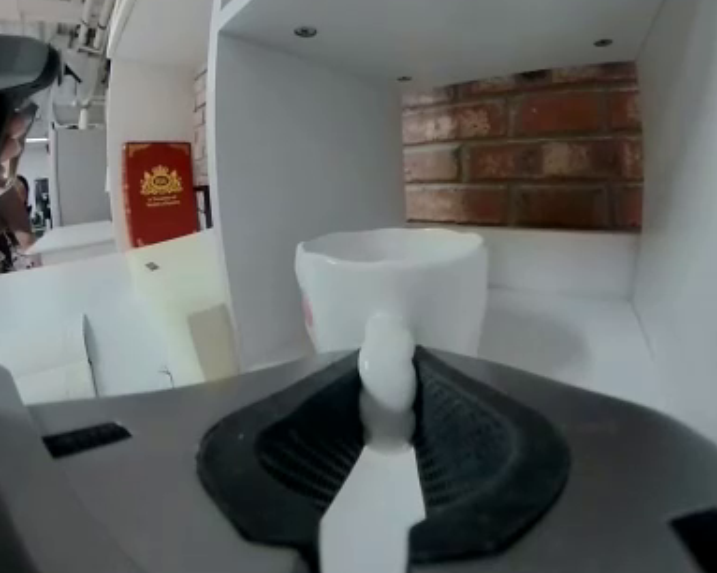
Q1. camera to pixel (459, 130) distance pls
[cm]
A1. 34 cm.

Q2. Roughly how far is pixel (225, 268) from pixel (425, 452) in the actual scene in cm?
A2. 16 cm.

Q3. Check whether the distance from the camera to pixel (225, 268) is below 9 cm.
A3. No.

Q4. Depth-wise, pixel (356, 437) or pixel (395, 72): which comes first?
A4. Pixel (356, 437).

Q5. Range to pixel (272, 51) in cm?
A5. 16 cm.

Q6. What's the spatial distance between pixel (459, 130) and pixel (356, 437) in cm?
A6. 38 cm.

